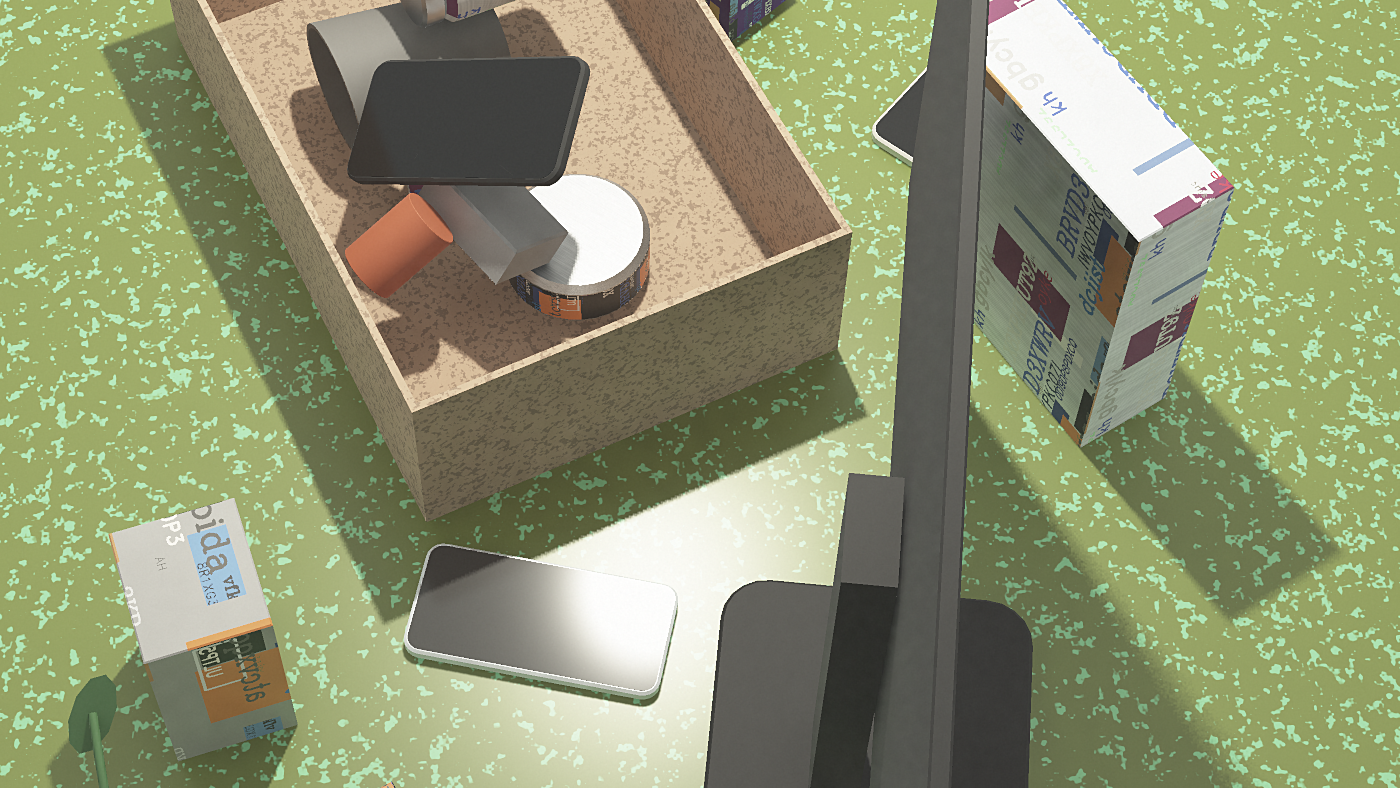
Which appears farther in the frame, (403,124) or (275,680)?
(403,124)

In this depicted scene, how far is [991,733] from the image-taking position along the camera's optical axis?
144.5cm

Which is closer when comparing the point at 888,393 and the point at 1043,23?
the point at 1043,23

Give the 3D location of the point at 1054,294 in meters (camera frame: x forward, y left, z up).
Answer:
(1.480, -0.193, 0.054)

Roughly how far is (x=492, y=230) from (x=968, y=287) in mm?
547

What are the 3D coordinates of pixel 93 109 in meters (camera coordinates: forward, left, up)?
(1.654, 0.369, 0.173)

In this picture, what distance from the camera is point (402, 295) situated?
158.7 cm

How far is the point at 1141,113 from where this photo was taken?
1.409 m

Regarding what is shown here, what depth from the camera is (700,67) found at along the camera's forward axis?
1.597m

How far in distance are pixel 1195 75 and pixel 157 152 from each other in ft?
2.093

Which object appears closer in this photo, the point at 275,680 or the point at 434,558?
the point at 275,680

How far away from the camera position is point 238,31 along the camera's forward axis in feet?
5.525

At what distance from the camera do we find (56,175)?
1629mm

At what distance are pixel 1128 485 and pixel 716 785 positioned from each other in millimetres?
300

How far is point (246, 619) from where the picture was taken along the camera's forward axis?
134.7cm

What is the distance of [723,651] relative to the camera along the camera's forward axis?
4.811 ft

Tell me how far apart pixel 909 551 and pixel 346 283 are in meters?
0.429

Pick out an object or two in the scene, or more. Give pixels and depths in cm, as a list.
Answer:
- box (203, 628): 134.3 cm
